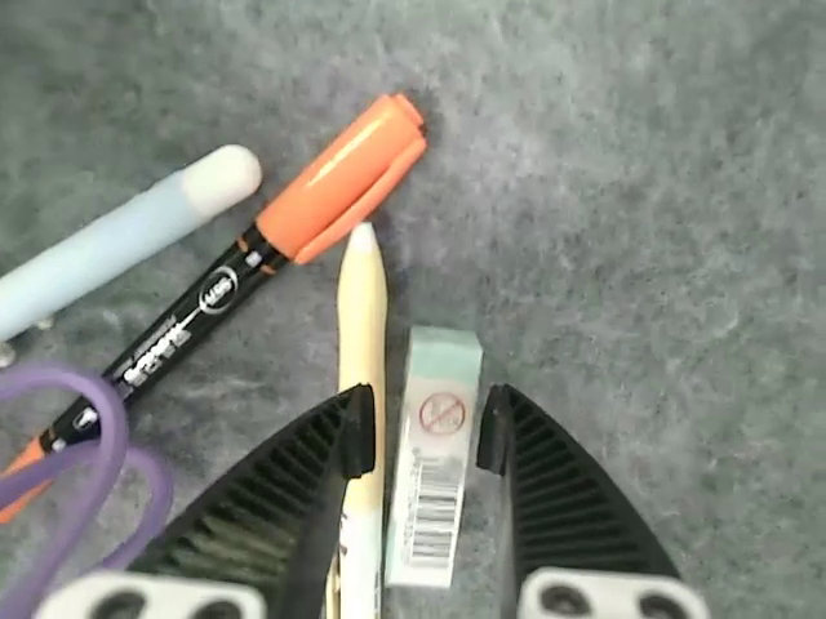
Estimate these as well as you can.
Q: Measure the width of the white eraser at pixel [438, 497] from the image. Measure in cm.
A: About 1.6 cm.
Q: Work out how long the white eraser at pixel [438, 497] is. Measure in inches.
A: About 2.3 in.
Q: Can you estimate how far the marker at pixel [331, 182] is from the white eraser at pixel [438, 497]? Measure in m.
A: About 0.073 m.
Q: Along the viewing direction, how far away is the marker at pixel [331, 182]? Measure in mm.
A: About 120 mm.
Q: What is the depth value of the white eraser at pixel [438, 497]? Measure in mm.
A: About 130 mm.
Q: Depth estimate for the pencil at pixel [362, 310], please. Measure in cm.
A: About 12.7 cm.
